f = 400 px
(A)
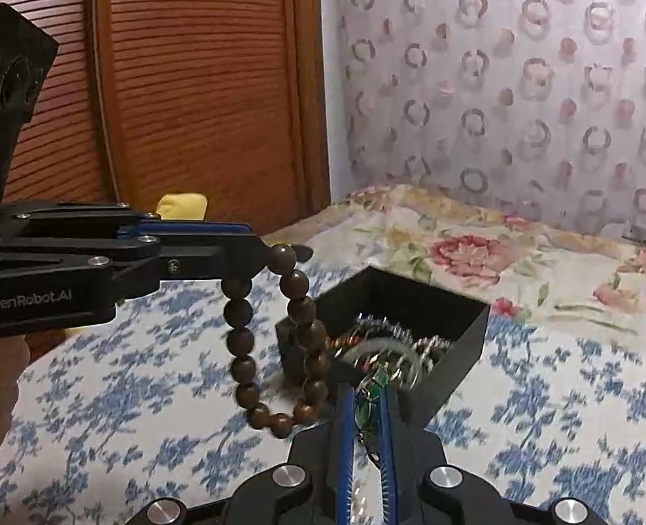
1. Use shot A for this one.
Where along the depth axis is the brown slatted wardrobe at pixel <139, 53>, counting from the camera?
The depth is 83.7 centimetres.
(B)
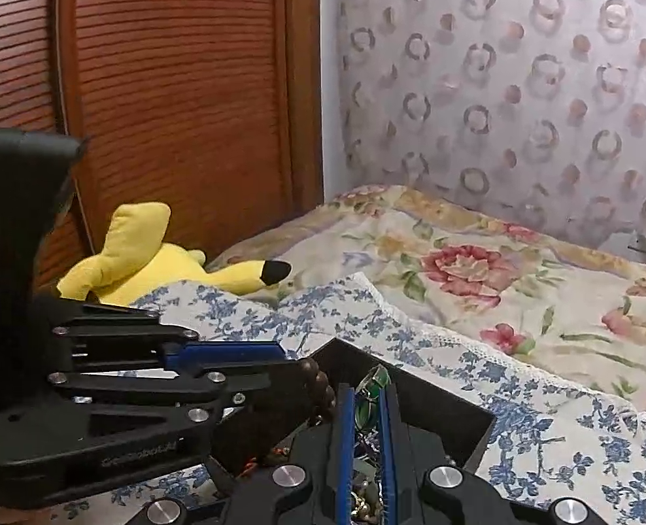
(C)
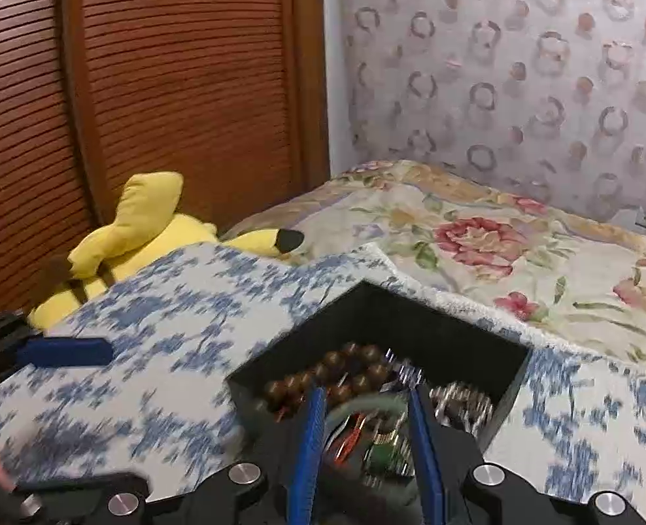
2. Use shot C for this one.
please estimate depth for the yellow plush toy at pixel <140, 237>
Around 64.2 centimetres.
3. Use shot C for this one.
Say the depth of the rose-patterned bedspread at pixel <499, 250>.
The rose-patterned bedspread at pixel <499, 250> sits about 98.2 centimetres away.
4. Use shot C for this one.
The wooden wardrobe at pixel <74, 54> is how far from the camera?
The wooden wardrobe at pixel <74, 54> sits about 64.9 centimetres away.
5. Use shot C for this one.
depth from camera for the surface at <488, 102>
About 176.5 centimetres from the camera.
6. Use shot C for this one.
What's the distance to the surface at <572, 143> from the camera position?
Depth: 159.8 centimetres.
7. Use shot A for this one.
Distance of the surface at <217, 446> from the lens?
It's 27.6 centimetres away.
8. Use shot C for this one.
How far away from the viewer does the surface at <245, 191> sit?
I'd say 121.5 centimetres.
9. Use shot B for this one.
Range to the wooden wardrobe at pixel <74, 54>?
The wooden wardrobe at pixel <74, 54> sits about 65.7 centimetres away.
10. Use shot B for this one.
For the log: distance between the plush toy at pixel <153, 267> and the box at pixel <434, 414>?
The distance is about 58.4 centimetres.
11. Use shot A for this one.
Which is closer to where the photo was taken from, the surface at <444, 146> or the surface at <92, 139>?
The surface at <92, 139>, I think.
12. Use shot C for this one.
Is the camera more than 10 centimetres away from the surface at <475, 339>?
yes
